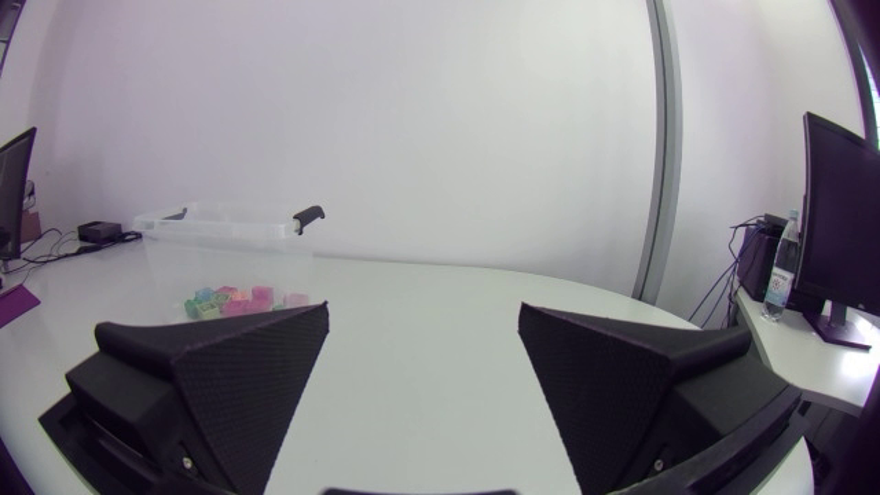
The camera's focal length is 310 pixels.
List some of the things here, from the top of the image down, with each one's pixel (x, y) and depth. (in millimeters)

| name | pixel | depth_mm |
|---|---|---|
| clear plastic bin | [208, 260] | 335 |
| pink block | [257, 292] | 357 |
| pink block | [256, 305] | 363 |
| pink block | [234, 307] | 364 |
| green block | [205, 310] | 365 |

